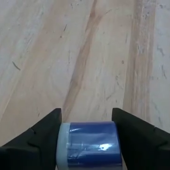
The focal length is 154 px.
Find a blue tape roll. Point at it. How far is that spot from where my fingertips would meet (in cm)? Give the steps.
Where the fingertips would meet: at (86, 113), depth ≈ 11.0 cm
Blue tape roll: at (90, 144), depth ≈ 8.1 cm
Forward = object depth - fingertip depth = 8.1 - 11.0 = -2.9 cm
Right of the fingertips ≈ 0.0 cm
Down from the fingertips ≈ 1.2 cm
Total distance = √(forward² + right² + down²) = √((-2.9)² + 0.0² + 1.2²) = 3.1 cm
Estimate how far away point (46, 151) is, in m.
0.068
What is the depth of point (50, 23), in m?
0.168
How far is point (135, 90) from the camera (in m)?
0.129
